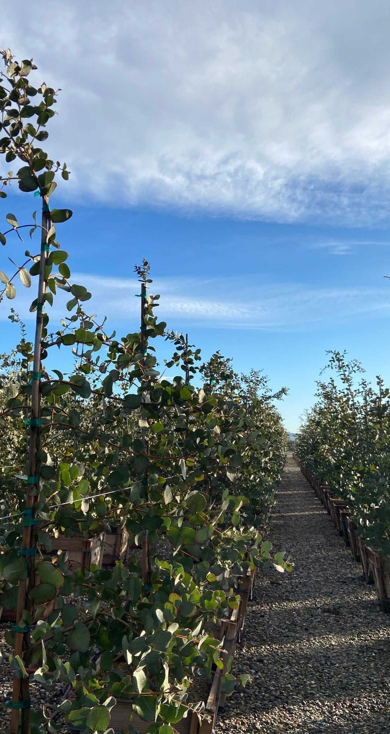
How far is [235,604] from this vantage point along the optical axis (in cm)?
185

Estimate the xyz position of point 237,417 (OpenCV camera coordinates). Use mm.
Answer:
(197, 236, 2336)

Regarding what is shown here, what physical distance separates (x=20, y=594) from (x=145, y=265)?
153 centimetres

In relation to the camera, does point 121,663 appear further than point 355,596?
No

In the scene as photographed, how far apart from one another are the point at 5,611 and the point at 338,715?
303 centimetres

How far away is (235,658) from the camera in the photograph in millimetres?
4488

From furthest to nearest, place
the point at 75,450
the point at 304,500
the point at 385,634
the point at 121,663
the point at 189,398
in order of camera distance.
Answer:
1. the point at 304,500
2. the point at 385,634
3. the point at 121,663
4. the point at 75,450
5. the point at 189,398

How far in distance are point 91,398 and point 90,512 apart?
2.17 ft

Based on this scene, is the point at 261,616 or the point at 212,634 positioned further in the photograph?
the point at 261,616

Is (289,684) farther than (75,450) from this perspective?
Yes

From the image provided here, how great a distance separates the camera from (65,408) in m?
1.99

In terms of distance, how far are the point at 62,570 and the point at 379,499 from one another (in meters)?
4.75

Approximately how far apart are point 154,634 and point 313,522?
1115cm

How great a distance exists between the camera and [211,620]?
1.98 metres

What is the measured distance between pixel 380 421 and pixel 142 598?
6407mm

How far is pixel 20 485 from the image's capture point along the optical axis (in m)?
4.37

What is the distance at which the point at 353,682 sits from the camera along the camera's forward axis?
4161mm

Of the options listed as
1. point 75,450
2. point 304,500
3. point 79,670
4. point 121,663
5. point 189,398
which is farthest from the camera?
point 304,500

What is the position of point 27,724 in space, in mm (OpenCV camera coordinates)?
(-499, 1066, 1515)

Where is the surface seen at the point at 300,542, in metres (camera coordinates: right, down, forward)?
(1.99, 3.31, 9.43)

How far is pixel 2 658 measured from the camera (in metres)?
1.50

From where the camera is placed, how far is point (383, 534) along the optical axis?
5654mm

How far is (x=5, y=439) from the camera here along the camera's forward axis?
5227 mm
